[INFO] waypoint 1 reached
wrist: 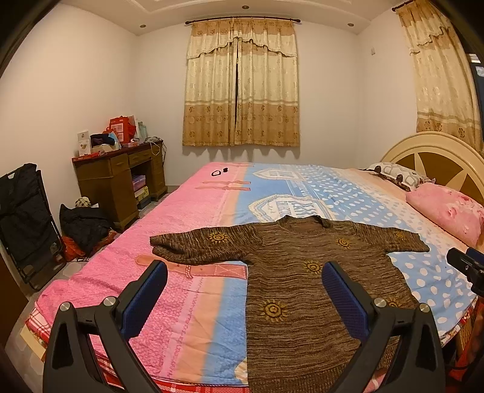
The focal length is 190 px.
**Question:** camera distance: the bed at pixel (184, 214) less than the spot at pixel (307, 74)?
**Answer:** Yes.

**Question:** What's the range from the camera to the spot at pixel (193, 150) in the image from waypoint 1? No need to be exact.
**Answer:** 2.36 m.

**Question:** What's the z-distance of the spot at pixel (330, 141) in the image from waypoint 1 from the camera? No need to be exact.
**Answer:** 2.21 m.

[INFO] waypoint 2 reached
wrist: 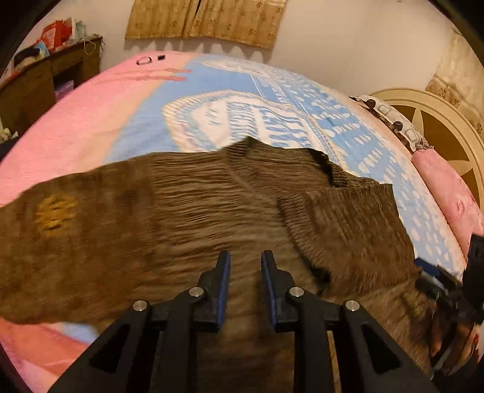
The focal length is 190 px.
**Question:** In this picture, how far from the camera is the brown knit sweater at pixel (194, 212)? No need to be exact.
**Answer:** 0.16 m.

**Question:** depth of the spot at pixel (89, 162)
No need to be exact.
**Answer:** 0.16 m.

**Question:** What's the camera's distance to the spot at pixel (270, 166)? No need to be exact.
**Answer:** 0.22 m.

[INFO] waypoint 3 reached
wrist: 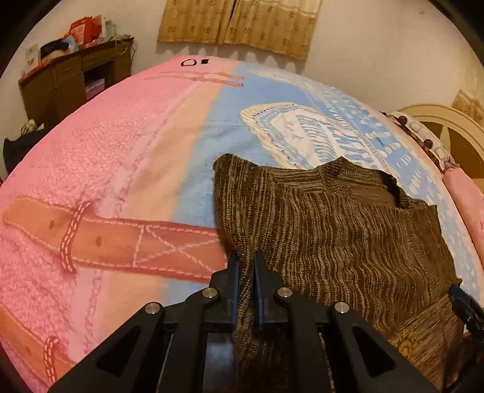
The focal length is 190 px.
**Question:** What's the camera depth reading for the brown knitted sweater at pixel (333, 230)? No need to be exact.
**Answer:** 0.15 m.

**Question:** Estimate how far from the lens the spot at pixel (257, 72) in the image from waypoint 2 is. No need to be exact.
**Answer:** 0.63 m.

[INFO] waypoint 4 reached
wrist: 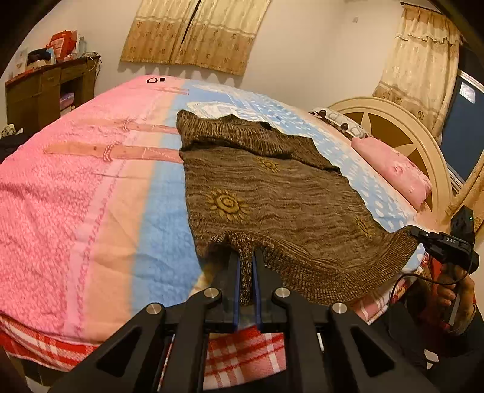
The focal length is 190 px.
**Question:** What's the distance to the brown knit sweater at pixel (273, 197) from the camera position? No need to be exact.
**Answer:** 0.27 m.

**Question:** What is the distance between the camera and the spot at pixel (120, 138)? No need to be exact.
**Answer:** 0.26 m.

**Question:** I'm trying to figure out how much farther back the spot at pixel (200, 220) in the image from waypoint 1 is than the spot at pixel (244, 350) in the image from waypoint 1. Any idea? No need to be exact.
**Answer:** 0.36 m.

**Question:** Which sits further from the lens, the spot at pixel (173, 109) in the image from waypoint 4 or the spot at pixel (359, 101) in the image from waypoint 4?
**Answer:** The spot at pixel (359, 101) in the image from waypoint 4.

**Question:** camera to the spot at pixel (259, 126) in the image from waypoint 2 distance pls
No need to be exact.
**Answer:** 0.29 m.

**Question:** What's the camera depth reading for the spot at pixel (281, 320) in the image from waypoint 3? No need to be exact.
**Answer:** 0.06 m.

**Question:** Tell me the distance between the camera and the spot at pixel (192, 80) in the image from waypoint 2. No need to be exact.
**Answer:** 0.39 m.

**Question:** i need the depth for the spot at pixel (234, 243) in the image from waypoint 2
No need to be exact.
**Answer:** 0.15 m.

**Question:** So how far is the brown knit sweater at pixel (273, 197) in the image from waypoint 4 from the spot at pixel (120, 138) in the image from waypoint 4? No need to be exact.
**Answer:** 0.28 m.

